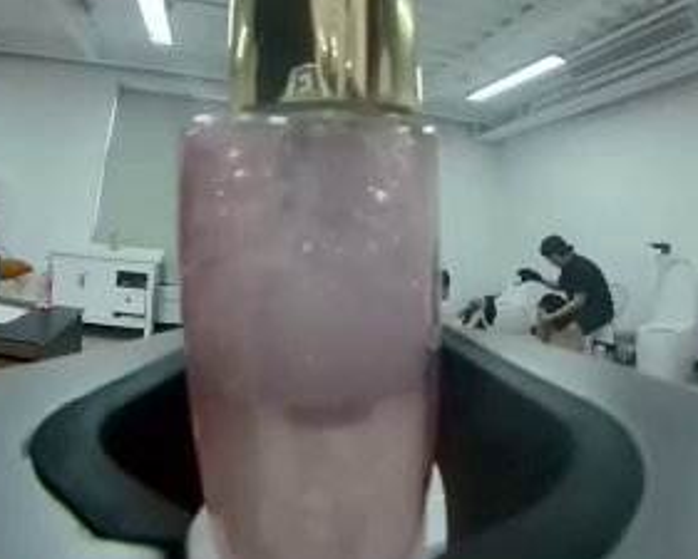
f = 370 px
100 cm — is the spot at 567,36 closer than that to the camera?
no

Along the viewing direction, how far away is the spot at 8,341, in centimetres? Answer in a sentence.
Relative to the camera, the spot at 8,341 sits at a depth of 94.5 cm.

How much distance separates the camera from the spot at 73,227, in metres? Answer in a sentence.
From the lens, the spot at 73,227 is about 3.308 m away.

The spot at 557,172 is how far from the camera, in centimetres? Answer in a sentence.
In this image, the depth of the spot at 557,172 is roughly 394.9 cm.

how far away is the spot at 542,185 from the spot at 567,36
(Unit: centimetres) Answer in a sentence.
The direct distance between the spot at 567,36 and the spot at 542,185 works out to 196.2 cm.

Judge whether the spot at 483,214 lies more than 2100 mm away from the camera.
yes

